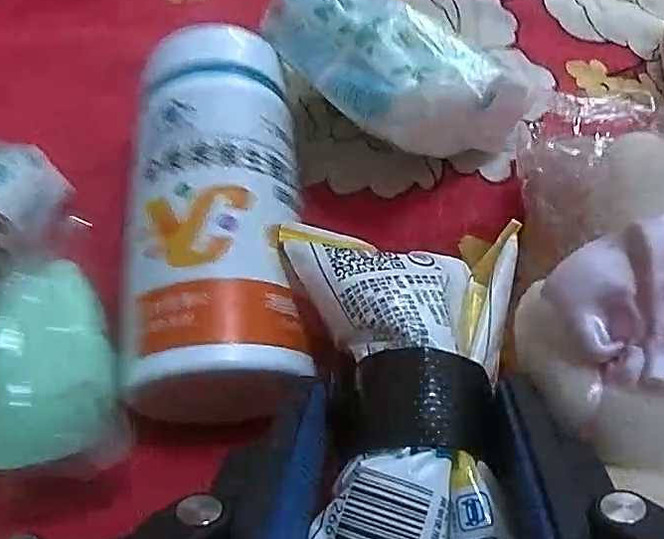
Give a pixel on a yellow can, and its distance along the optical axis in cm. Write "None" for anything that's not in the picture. None
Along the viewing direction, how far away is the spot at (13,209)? 16.8 cm.
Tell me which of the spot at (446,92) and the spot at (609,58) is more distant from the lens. The spot at (609,58).
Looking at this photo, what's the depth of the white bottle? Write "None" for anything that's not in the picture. 14.1 cm.
